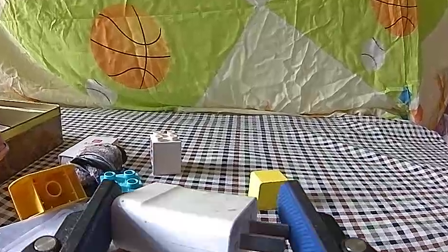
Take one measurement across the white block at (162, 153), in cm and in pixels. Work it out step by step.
Real span ≈ 3.3 cm
Opposite edges: (150, 153), (181, 153)
Span in the image = 181 - 150 = 31 px
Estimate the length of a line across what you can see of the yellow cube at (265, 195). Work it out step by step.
Real span ≈ 3.7 cm
Opposite edges: (264, 211), (269, 169)
Span in the image = √((269 - 264)² + (211 - 169)²) = 42 px
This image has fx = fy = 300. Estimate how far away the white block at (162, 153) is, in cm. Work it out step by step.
Distance = focal length × real span / span in the image = 300 × 3.3 / 31 = 31.9 cm
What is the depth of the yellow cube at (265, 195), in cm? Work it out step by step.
Distance = focal length × real span / span in the image = 300 × 3.7 / 42 = 26.4 cm
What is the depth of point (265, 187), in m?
0.244
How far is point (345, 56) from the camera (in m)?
0.526
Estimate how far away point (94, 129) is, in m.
0.459
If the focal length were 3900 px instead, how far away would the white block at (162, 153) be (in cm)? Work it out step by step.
Distance = focal length × real span / span in the image = 3900 × 3.3 / 31 = 415.2 cm
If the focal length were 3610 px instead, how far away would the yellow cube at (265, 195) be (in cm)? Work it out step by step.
Distance = focal length × real span / span in the image = 3610 × 3.7 / 42 = 318.0 cm
